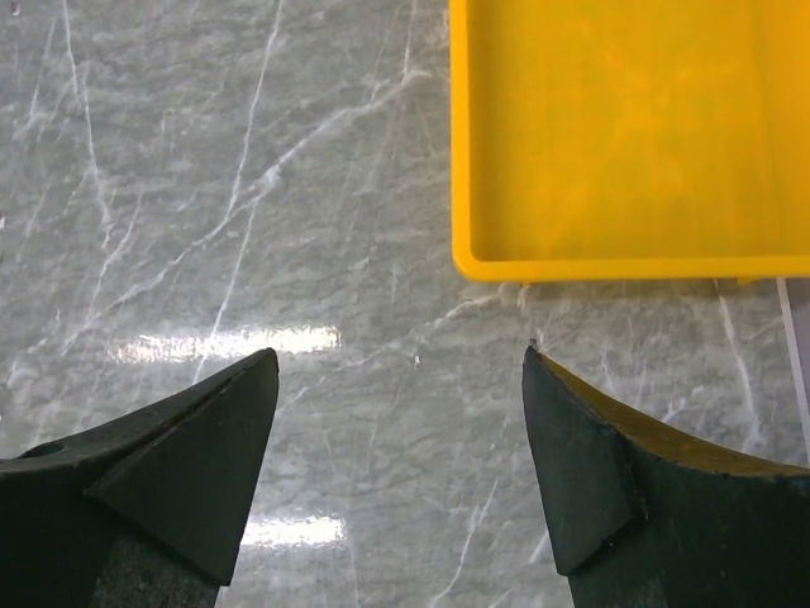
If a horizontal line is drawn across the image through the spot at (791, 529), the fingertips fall above it.
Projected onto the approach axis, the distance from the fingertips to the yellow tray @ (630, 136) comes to 0.256 m.
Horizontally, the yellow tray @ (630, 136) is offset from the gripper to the right.
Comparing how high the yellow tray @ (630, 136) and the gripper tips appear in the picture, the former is higher.
